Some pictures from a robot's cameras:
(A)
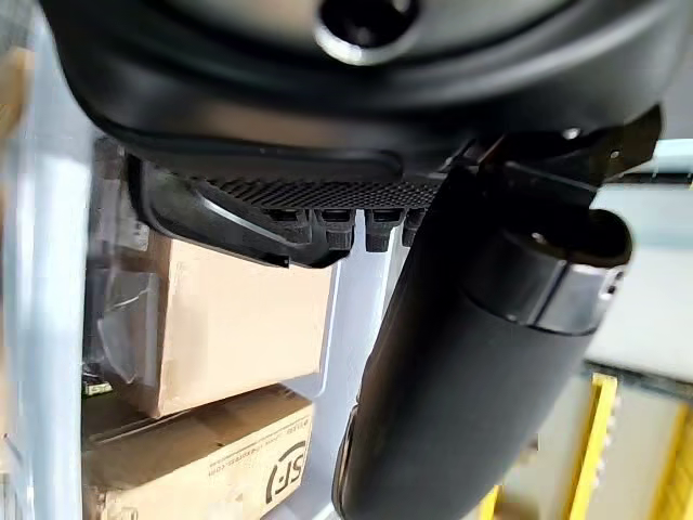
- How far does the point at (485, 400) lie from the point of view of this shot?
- about 7.6 centimeters
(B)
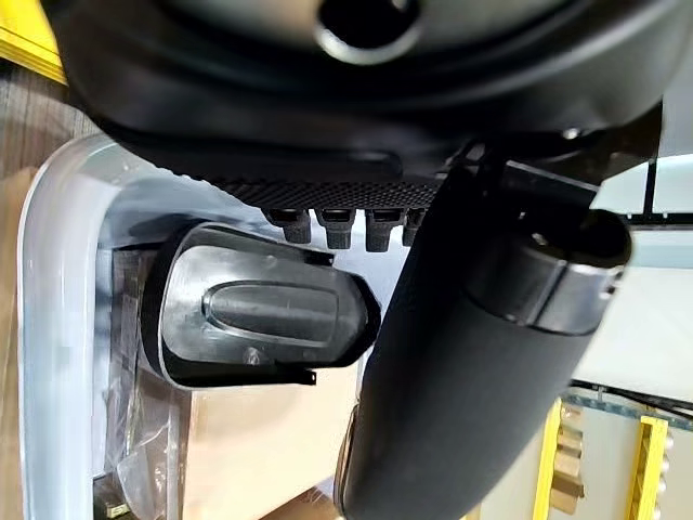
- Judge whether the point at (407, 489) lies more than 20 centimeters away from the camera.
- no
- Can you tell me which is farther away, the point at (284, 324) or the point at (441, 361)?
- the point at (284, 324)
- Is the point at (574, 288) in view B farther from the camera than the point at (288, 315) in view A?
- no
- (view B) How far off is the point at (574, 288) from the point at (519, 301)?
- about 0.9 centimeters
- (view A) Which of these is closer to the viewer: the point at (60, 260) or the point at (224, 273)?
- the point at (60, 260)
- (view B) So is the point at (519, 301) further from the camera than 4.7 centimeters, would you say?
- yes
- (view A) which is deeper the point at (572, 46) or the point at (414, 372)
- the point at (414, 372)
